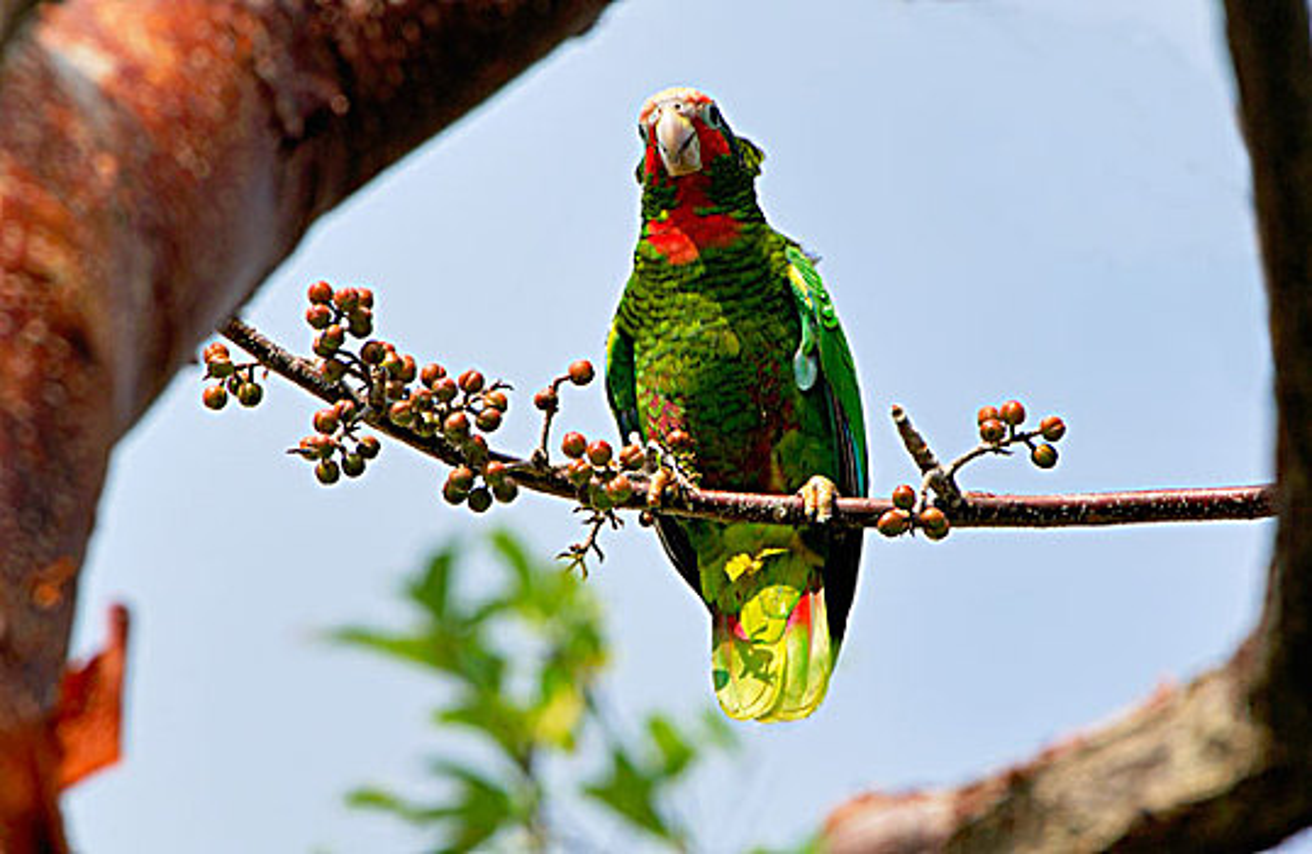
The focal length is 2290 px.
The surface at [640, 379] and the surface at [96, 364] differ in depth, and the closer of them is the surface at [96, 364].
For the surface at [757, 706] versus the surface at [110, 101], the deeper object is the surface at [757, 706].
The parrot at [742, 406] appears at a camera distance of 116.3cm.
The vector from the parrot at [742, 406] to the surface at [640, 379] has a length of 6.9cm.
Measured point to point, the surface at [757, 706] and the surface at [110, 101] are 61.8cm apart.
